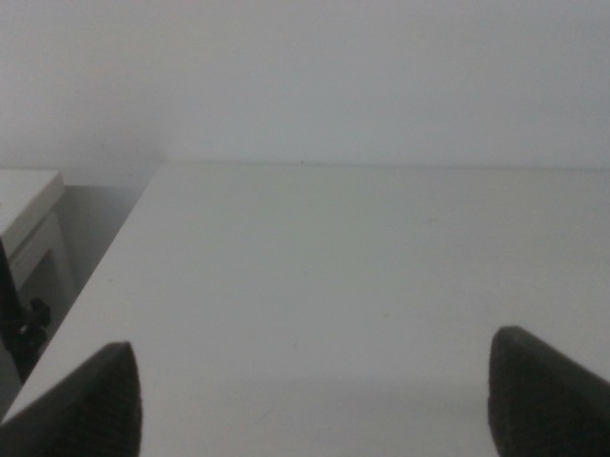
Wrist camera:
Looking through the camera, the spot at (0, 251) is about 462 mm away.
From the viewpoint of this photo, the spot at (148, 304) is 430 mm away.
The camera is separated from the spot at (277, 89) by 616 mm.
